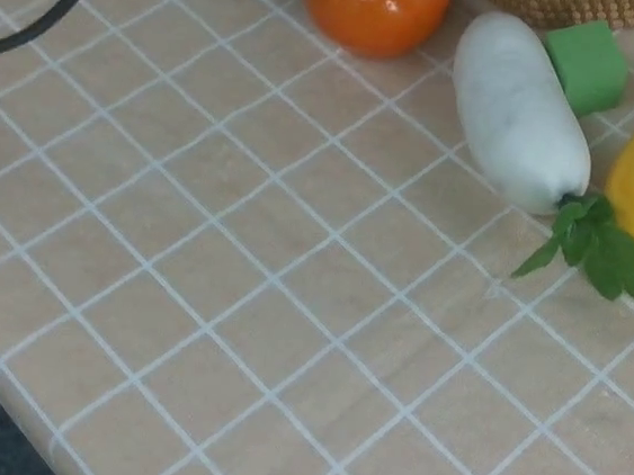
Okay, the point at 216,404 versus the point at 87,56: which one's closer to the camera?
point at 216,404
Could you tell me how far apart the point at 216,404 and the point at 608,66 really are? (Unit: centimetres) Round it. Leave out the unit.
26
From the camera, how far is the point at 412,7? (Unit: centimetres) Round it. Leave out the unit.
54
Tell me by how much the point at 158,104 is farther from the camera than the point at 270,420. (Unit: centimetres) Round it. Leave out the unit.
11
Need depth of the point at 330,262 from the camera. (Unit: centimetres) Round it. Leave out the unit.
51
What's the depth of the point at 608,66 in this frame? (Unit: centimetres) Round it. Leave out the unit.
53
Estimate the true distance between the point at 87,56 and the point at 270,420. (Unit: centimetres) Round it. Leave out the unit.
25
